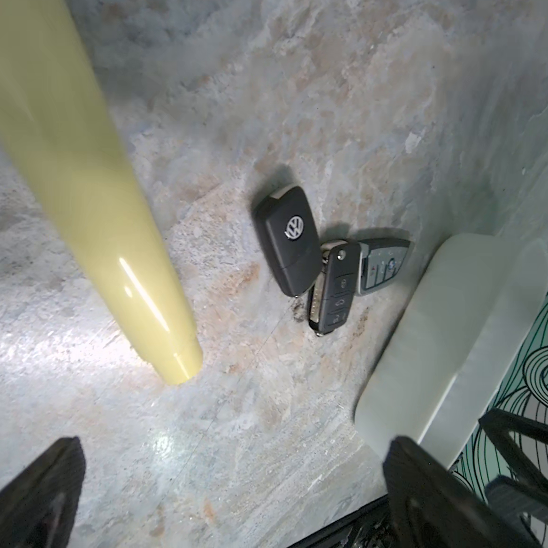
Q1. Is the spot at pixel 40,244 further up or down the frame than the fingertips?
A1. up

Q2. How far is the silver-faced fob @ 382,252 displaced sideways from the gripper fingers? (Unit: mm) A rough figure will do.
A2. 114mm to the right

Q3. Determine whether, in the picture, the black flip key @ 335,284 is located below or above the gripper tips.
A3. above

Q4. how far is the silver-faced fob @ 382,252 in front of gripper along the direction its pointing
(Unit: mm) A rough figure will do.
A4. 155mm

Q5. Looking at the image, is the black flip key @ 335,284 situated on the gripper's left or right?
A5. right

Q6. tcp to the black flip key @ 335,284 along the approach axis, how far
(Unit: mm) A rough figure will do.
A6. 123mm

